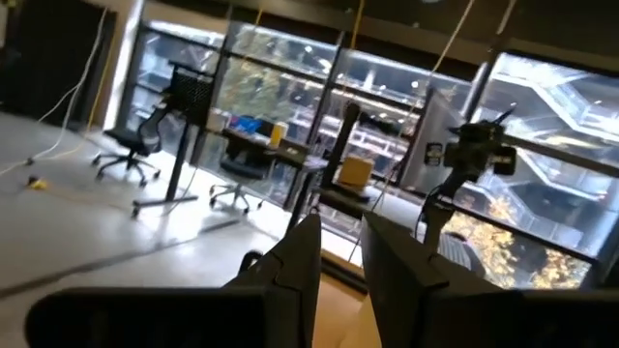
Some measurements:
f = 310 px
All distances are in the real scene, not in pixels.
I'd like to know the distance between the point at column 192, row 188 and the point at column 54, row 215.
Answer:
1.25 m
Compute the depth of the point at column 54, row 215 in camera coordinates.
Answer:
2.16 m
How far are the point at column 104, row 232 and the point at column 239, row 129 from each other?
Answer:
1.20 m
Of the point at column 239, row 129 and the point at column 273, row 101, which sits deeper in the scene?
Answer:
The point at column 273, row 101
